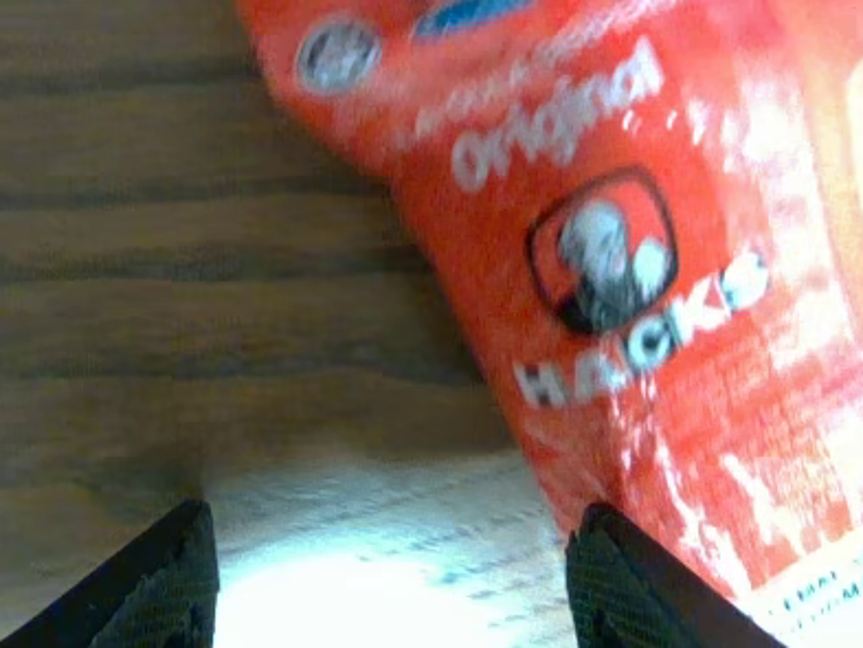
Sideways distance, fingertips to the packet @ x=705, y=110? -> 4.3 centimetres to the right
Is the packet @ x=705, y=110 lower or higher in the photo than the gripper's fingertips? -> higher
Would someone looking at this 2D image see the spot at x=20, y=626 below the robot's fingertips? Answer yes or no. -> yes
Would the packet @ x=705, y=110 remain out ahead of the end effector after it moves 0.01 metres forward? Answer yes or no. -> yes
